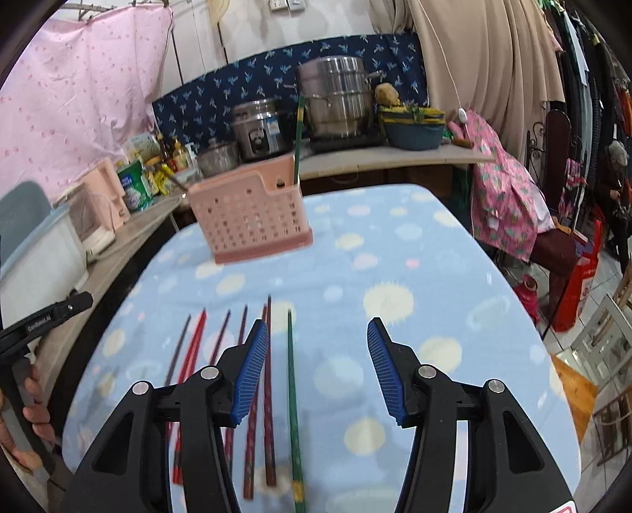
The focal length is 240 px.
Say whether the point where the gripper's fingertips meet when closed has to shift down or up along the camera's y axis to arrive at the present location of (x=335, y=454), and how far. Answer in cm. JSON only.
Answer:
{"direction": "down", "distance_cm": 12.2}

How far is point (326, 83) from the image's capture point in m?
0.668

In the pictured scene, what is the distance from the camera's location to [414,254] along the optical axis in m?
0.341

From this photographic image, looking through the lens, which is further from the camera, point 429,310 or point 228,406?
point 429,310

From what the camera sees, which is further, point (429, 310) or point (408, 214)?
point (408, 214)

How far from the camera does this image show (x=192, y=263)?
45.5 cm

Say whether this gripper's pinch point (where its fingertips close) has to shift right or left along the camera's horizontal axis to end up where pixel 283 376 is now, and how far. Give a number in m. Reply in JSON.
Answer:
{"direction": "left", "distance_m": 0.036}

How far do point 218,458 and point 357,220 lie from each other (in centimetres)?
44.2

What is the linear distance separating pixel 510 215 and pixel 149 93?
1.810 meters

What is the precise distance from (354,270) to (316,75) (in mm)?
733

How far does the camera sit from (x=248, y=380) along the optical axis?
82 mm

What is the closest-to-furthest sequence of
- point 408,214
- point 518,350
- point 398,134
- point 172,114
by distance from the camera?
point 518,350 < point 408,214 < point 398,134 < point 172,114

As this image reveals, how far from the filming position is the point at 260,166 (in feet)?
1.253

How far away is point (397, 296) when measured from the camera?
0.287 m

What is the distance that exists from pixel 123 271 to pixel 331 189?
0.652 m

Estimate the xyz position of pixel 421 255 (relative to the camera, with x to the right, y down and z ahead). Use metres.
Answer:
(0.152, -0.013, 0.336)

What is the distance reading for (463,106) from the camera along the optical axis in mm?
842

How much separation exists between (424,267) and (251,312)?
0.801ft

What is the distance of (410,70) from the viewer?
81.1 cm

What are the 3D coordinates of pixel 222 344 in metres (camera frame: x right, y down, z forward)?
(-0.118, 0.099, 0.277)

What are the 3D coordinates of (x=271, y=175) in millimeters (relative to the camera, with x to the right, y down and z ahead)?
(-78, -153, 393)

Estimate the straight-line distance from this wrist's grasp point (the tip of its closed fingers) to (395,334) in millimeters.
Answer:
148

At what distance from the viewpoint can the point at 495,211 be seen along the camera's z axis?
2.369 ft

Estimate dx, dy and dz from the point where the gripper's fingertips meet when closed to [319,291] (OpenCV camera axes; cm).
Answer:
(0.2, -0.2, 19.3)

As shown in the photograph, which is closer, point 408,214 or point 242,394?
point 242,394

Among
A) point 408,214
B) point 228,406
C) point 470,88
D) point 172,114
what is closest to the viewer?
point 228,406

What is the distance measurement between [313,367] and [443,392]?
0.191m
